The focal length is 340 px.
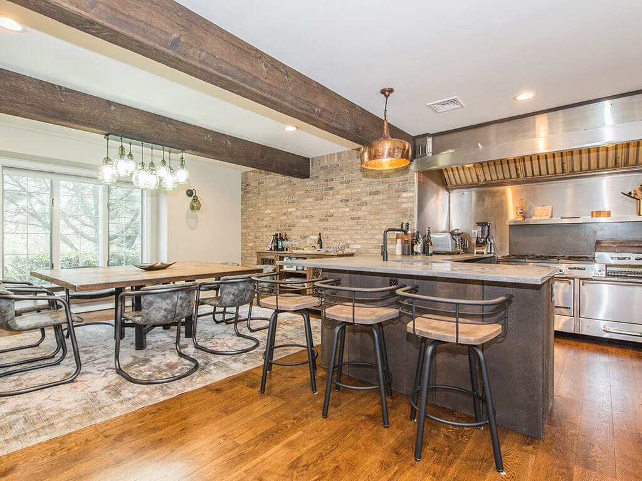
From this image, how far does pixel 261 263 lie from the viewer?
20.6ft

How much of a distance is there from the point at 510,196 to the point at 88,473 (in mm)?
5296

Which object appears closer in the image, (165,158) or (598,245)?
(598,245)

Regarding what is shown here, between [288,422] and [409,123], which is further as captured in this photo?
[409,123]

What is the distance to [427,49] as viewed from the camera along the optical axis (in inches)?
98.3

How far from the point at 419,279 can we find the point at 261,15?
2039mm

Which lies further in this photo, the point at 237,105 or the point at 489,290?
the point at 237,105

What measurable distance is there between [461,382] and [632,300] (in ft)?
9.15

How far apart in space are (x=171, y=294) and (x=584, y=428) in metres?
3.05

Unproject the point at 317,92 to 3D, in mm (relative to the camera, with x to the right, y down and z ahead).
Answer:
(-31, -1337, 3051)

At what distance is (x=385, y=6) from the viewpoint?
2043 mm

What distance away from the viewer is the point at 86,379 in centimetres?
271

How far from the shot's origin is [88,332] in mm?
4094

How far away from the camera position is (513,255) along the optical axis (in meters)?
4.71

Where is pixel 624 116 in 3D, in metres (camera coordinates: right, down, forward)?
(2.89, -1.18, 3.22)

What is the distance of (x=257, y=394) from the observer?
250 cm

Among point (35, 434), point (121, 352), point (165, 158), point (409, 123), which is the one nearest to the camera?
point (35, 434)

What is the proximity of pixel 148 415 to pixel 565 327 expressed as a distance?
4.40 m

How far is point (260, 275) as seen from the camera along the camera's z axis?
3438 mm

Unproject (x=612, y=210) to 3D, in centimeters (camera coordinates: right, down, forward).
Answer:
(358, -37, 416)

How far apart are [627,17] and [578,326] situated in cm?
318

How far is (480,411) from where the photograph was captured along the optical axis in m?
2.08

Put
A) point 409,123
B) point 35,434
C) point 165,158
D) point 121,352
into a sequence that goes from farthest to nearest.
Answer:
point 165,158
point 409,123
point 121,352
point 35,434
